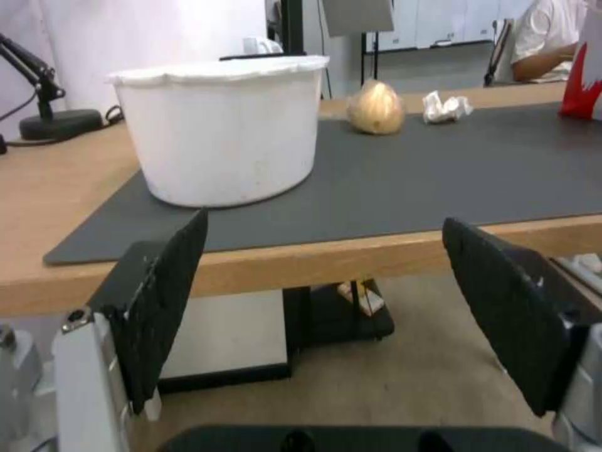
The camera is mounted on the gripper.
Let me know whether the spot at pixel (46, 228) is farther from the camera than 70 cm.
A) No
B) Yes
A
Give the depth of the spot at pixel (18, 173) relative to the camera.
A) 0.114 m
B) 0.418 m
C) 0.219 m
B
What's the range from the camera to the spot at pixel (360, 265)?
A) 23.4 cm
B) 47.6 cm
A
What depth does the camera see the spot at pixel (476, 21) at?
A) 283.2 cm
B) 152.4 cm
A
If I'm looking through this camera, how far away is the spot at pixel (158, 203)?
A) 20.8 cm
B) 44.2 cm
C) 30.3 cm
C
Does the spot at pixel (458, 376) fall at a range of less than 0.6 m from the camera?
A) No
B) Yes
A
